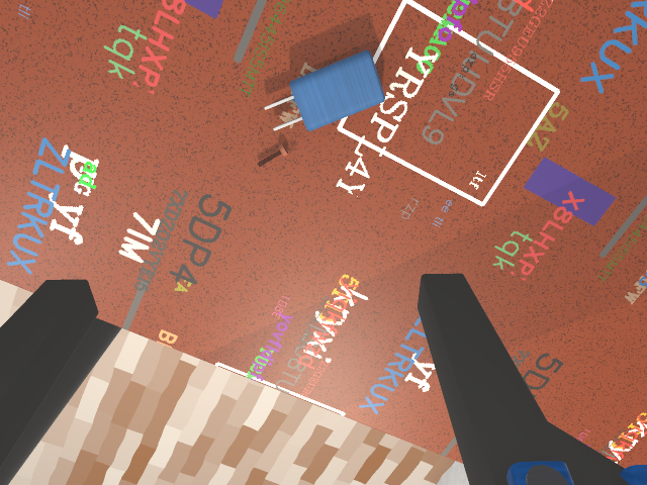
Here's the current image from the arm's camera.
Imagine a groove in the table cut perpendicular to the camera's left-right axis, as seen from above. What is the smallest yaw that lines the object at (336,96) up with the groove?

72°

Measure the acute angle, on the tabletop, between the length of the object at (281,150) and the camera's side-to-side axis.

30°

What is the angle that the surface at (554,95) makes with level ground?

0°

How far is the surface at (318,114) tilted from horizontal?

1°

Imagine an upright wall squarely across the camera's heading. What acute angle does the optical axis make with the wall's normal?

68°

